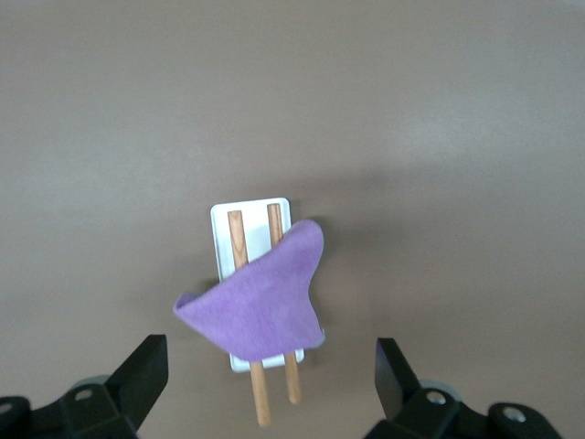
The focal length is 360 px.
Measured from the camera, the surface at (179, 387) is 506 millimeters away.
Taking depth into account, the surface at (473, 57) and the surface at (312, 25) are 235 millimeters apart.
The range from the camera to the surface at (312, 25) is 470 millimeters.
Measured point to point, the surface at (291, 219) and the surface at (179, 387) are 290 millimeters apart.
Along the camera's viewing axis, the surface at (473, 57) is 502 millimeters out.
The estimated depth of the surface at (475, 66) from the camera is 504 millimeters.
